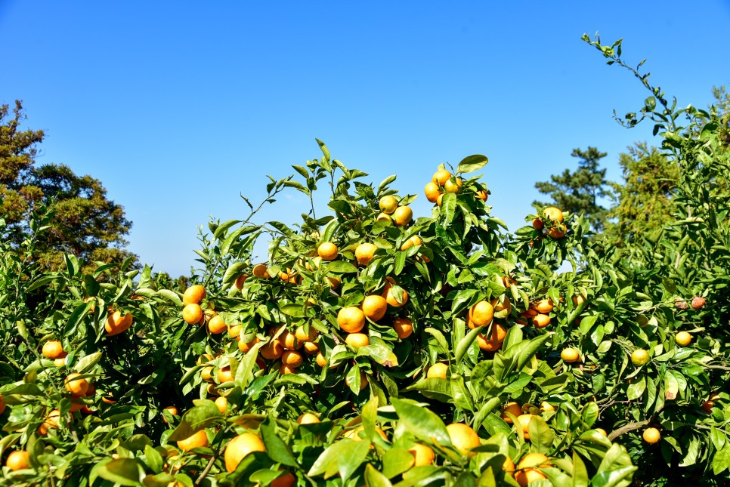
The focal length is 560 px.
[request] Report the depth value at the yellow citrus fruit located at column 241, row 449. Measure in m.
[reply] 0.934 m from the camera.
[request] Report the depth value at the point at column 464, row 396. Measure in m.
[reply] 1.063 m from the camera.
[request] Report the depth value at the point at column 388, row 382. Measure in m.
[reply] 1.259 m from the camera.
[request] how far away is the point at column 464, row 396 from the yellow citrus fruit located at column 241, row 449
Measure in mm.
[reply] Around 422 mm.
